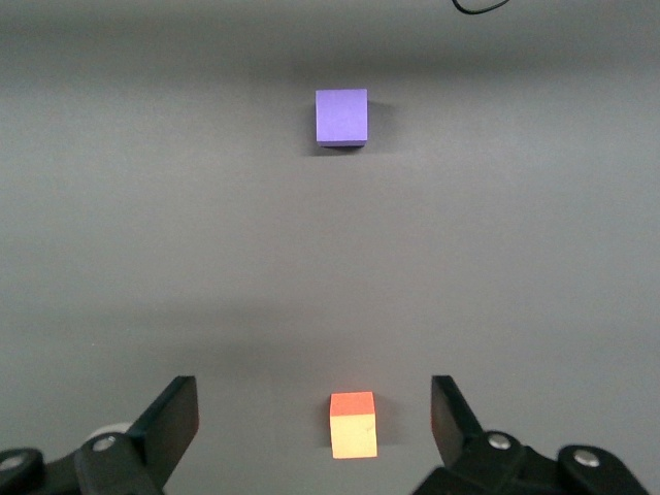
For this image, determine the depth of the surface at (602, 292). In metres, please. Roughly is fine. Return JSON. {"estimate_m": 0.55}
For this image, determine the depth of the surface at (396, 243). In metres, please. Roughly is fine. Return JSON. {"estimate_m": 0.55}
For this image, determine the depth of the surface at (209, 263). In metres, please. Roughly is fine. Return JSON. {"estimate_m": 0.56}
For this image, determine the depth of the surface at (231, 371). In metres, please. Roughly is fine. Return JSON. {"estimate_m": 0.58}
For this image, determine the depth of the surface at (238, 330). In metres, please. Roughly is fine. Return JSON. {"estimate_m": 0.58}
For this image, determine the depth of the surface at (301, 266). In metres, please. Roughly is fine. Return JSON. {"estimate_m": 0.56}
